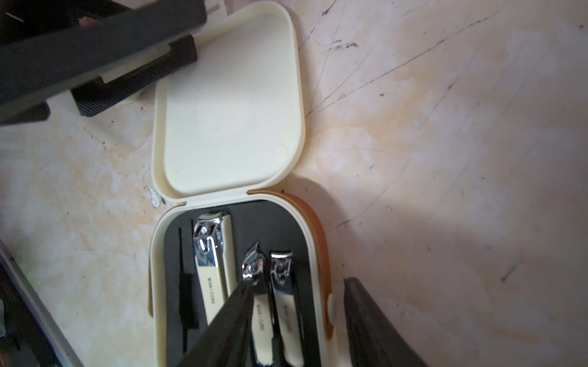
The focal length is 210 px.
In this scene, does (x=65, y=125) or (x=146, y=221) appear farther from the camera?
(x=65, y=125)

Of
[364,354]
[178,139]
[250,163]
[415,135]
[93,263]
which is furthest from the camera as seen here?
[93,263]

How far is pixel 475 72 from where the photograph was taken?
0.301 feet

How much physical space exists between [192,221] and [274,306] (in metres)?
0.066

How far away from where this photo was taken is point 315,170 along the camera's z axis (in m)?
0.114

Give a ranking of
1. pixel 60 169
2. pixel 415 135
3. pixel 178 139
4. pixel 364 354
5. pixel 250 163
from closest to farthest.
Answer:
pixel 364 354, pixel 415 135, pixel 250 163, pixel 178 139, pixel 60 169

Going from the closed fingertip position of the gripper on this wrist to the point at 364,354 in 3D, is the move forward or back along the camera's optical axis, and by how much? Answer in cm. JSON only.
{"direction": "back", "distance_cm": 1.9}

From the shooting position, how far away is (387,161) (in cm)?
10.2

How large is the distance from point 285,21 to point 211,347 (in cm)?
15.4

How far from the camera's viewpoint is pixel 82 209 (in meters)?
0.192

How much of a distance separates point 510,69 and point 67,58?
16.7 centimetres

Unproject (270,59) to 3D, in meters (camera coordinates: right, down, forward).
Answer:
(-0.014, -0.070, 0.127)

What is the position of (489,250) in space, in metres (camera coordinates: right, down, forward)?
(0.082, 0.027, 0.086)

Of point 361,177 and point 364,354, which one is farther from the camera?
point 361,177

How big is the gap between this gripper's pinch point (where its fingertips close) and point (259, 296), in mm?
19

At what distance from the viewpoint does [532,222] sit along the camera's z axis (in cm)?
8.2

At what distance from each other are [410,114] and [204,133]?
12.3cm

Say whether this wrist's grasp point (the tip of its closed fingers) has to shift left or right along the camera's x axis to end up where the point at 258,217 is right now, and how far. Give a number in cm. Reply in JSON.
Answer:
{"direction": "left", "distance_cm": 1.9}

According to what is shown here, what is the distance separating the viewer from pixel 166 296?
138mm

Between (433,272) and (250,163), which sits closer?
(433,272)

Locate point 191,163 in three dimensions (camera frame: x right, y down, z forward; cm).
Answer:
(-7.0, -1.1, 14.2)

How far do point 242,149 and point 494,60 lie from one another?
0.128 metres

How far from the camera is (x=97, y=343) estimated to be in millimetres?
171

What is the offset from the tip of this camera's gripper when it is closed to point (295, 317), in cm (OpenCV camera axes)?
(0.0, 1.1, 0.4)

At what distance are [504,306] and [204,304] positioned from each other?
143 mm

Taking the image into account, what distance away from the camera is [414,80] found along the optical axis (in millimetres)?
100

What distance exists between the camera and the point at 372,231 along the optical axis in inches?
4.04
